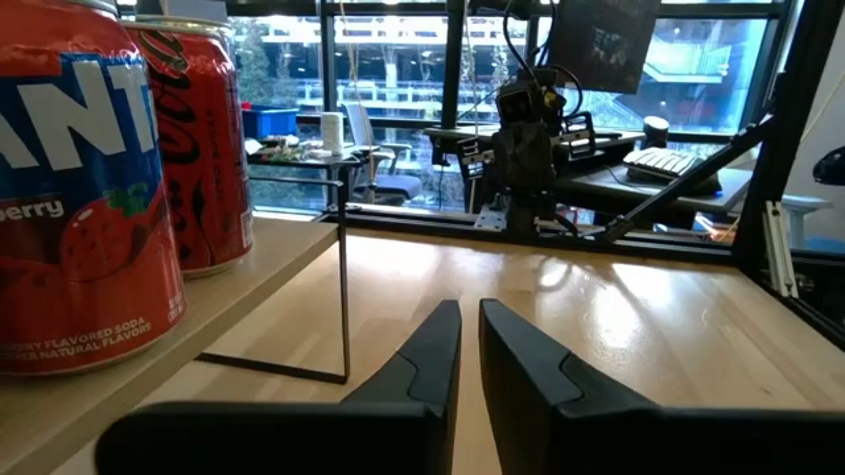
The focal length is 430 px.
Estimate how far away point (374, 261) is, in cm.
65.7
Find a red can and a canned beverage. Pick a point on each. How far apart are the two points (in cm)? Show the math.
Red can: at (189, 63), depth ~ 19.5 cm
Canned beverage: at (93, 302), depth ~ 13.8 cm
Difference across the image ~ 10.2 cm
Depth difference = 19.5 - 13.8 = 5.7 cm
Distance = sqrt(difference across the image**2 + depth difference**2) = sqrt(10.2**2 + 5.7**2) = 11.7 cm
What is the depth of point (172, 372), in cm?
16.5
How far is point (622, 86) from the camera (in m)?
1.225
